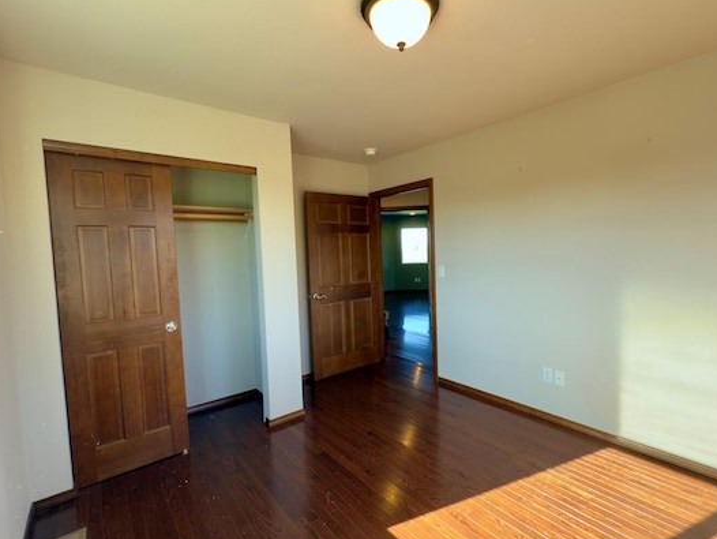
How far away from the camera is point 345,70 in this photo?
2.16 meters

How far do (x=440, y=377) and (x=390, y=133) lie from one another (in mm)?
2596

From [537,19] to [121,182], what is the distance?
2653mm

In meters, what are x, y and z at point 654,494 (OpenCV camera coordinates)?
(1.73, 1.31, 1.87)

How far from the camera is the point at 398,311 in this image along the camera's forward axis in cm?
780

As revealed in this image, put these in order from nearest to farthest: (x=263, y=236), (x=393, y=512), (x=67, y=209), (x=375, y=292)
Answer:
(x=393, y=512)
(x=67, y=209)
(x=263, y=236)
(x=375, y=292)

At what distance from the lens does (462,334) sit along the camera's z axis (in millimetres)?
3490

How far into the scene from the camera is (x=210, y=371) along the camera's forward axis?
3.39 m

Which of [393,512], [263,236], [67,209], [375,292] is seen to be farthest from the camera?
[375,292]

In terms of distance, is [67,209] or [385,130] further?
[385,130]

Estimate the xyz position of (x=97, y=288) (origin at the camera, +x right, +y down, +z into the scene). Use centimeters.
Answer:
(-166, 12, 238)

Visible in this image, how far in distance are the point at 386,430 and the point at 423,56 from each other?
2.67 meters

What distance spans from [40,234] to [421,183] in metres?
3.14

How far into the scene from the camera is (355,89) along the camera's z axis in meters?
2.41

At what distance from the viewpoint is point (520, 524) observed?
1744 millimetres

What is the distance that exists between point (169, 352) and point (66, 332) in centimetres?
59

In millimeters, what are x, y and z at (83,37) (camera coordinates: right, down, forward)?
(-1368, -1169, 1868)

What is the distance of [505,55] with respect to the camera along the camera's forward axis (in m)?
1.97

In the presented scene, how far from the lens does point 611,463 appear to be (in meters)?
2.18

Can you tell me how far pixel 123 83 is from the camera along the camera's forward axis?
2.34m

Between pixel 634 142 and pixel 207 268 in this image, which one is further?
pixel 207 268

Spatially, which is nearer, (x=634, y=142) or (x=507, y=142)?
(x=634, y=142)

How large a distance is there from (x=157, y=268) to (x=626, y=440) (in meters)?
3.58
